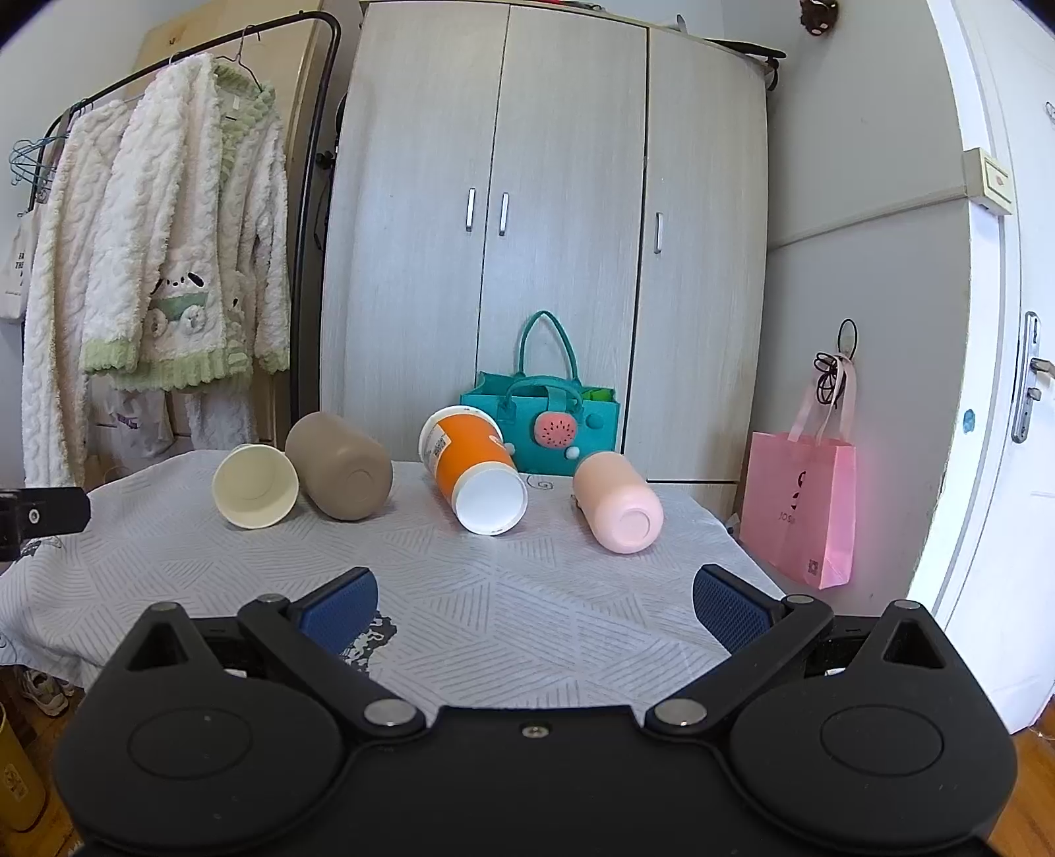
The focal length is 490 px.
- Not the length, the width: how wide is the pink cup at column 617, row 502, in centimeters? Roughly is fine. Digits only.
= 6
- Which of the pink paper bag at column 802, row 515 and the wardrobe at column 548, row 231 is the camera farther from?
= wardrobe
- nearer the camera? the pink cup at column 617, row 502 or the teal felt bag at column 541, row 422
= pink cup
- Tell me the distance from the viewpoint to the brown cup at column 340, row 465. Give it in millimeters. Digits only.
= 367
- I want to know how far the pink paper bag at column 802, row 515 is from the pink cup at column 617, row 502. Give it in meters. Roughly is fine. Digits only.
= 0.64
